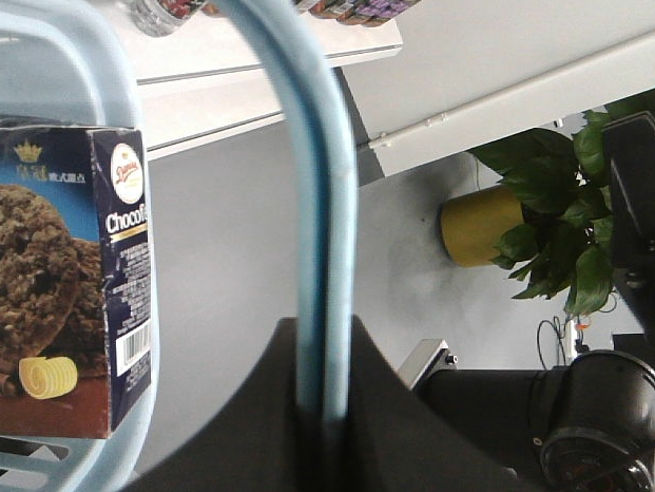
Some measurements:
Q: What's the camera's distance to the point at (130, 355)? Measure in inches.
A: 10.8 in
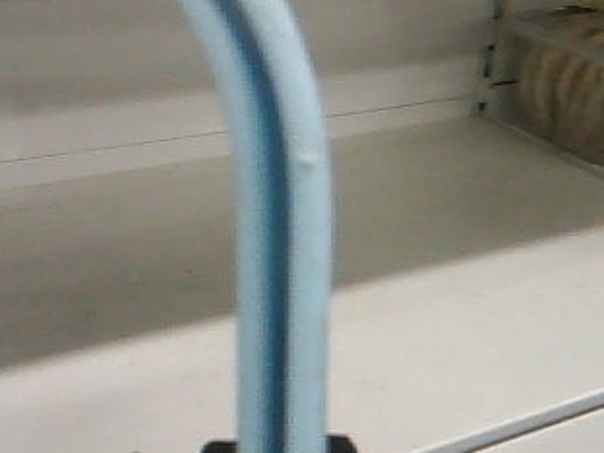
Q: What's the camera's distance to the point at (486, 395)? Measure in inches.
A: 19.0 in
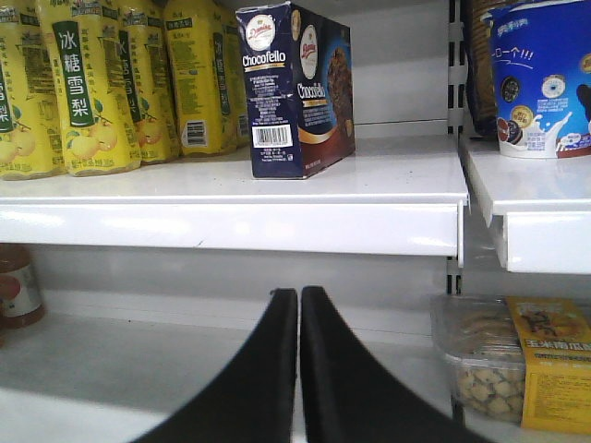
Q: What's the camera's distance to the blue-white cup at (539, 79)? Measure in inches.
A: 12.5 in
